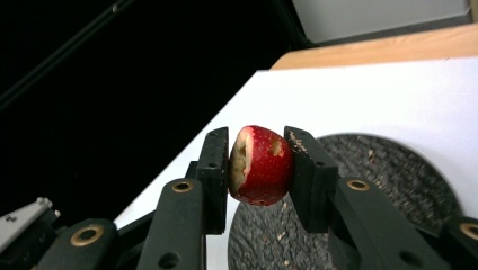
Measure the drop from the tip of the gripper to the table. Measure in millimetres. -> 158
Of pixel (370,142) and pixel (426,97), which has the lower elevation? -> pixel (426,97)
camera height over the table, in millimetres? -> 220
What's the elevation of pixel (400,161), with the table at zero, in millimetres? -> 19
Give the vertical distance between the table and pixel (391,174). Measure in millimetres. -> 15
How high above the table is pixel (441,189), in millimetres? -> 20
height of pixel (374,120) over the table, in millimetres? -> 0
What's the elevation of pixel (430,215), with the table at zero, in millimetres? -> 17
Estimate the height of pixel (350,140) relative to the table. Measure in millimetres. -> 20
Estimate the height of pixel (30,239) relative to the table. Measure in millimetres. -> 158
